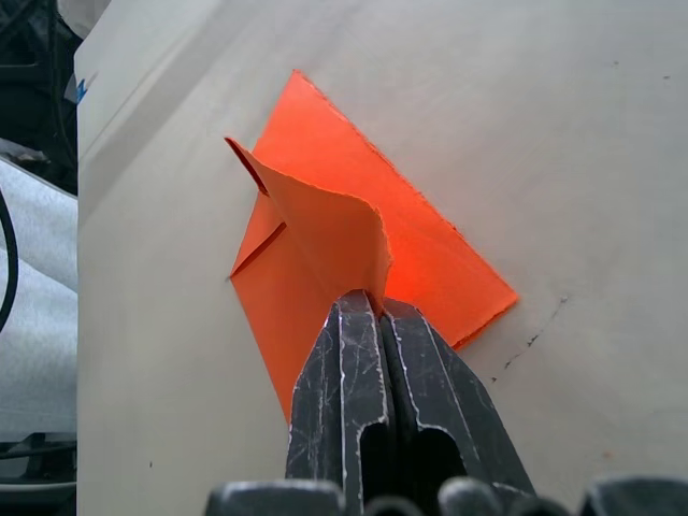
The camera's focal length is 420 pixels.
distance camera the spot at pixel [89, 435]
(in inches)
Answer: About 7.6 in.
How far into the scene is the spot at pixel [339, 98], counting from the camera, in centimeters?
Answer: About 16.1 cm.
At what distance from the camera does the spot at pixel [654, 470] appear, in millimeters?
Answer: About 73 mm.
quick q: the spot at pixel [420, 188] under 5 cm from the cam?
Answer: Nope.
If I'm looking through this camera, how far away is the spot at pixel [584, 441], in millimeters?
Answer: About 80 mm.
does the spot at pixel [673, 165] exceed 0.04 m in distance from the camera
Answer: Yep.
